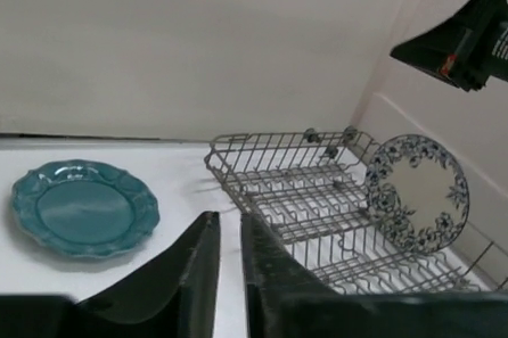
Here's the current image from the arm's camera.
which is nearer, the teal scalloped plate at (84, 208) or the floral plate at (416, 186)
The teal scalloped plate is closer to the camera.
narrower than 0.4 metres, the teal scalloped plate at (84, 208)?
yes
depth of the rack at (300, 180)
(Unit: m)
0.916 metres.
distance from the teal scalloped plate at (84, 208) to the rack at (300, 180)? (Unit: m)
I get 0.440 metres.
